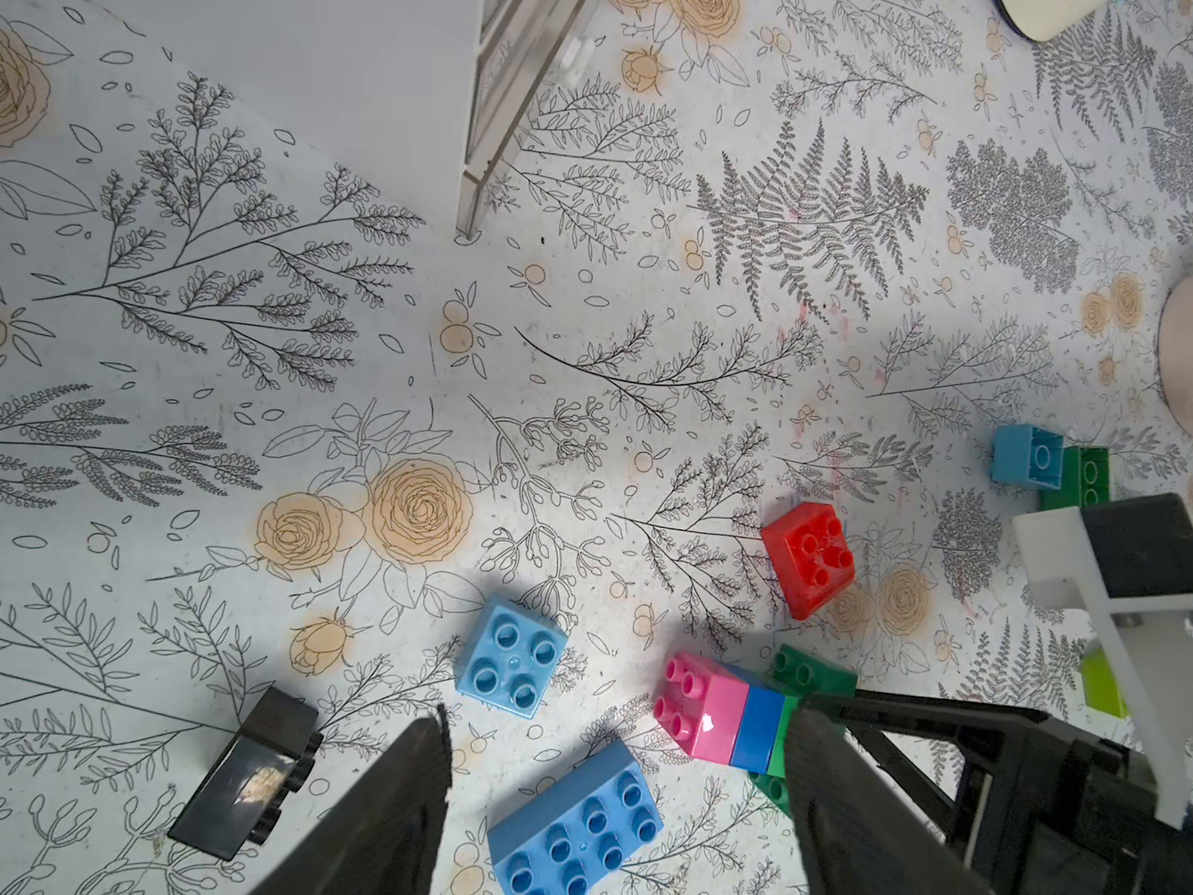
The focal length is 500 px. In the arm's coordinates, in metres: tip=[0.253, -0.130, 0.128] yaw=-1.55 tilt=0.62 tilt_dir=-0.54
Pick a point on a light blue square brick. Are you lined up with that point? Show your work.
Light blue square brick: at (512, 659)
Where the gripper would land if lowered straight down: (512, 605)
Offset right in the image ≈ 0.001 m
Offset up in the image ≈ -0.019 m
Image right, in the arm's axes = (cos(yaw), sin(yaw)) = (cos(-1.55), sin(-1.55)) = (0.021, -1.000)
Image up, in the arm's axes = (-sin(yaw), cos(yaw)) = (1.000, 0.021)
Move = offset right · image right + offset up · image up = 0.001 · (0.021, -1.000) + (-0.019) · (1.000, 0.021) = (-0.019, -0.001) m
New position = tip + move = (0.253, -0.130) + (-0.019, -0.001) = (0.234, -0.131) m
Distance to move = √((-0.019)² + (-0.001)²) = 0.019 m
Lined up (within 0.02 m)? 0.019 < 0.02, so yes
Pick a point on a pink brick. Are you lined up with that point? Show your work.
Pink brick: at (698, 709)
Where the gripper would land if lowered straight down: (512, 605)
Offset right in the image ≈ 0.074 m
Offset up in the image ≈ -0.043 m
Image right, in the arm's axes = (cos(yaw), sin(yaw)) = (cos(-1.55), sin(-1.55)) = (0.021, -1.000)
Image up, in the arm's axes = (-sin(yaw), cos(yaw)) = (1.000, 0.021)
Move = offset right · image right + offset up · image up = 0.074 · (0.021, -1.000) + (-0.043) · (1.000, 0.021) = (-0.041, -0.075) m
New position = tip + move = (0.253, -0.130) + (-0.041, -0.075) = (0.212, -0.205) m
Distance to move = √((-0.041)² + (-0.075)²) = 0.085 m
Lined up (within 0.02 m)? 0.085 ≥ 0.02, so no
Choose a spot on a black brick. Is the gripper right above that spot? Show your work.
Black brick: at (249, 774)
Where the gripper would land if lowered straight down: (512, 605)
Offset right in the image ≈ -0.080 m
Offset up in the image ≈ -0.036 m
Image right, in the arm's axes = (cos(yaw), sin(yaw)) = (cos(-1.55), sin(-1.55)) = (0.021, -1.000)
Image up, in the arm's axes = (-sin(yaw), cos(yaw)) = (1.000, 0.021)
Move = offset right · image right + offset up · image up = -0.080 · (0.021, -1.000) + (-0.036) · (1.000, 0.021) = (-0.038, 0.079) m
New position = tip + move = (0.253, -0.130) + (-0.038, 0.079) = (0.215, -0.051) m
Distance to move = √((-0.038)² + 0.079²) = 0.088 m
Lined up (within 0.02 m)? 0.088 ≥ 0.02, so no
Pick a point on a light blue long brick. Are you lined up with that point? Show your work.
Light blue long brick: at (575, 820)
Where the gripper would land if lowered straight down: (512, 605)
Offset right in the image ≈ 0.025 m
Offset up in the image ≈ -0.081 m
Image right, in the arm's axes = (cos(yaw), sin(yaw)) = (cos(-1.55), sin(-1.55)) = (0.021, -1.000)
Image up, in the arm's axes = (-sin(yaw), cos(yaw)) = (1.000, 0.021)
Move = offset right · image right + offset up · image up = 0.025 · (0.021, -1.000) + (-0.081) · (1.000, 0.021) = (-0.080, -0.027) m
New position = tip + move = (0.253, -0.130) + (-0.080, -0.027) = (0.173, -0.157) m
Distance to move = √((-0.080)² + (-0.027)²) = 0.084 m
Lined up (within 0.02 m)? 0.084 ≥ 0.02, so no
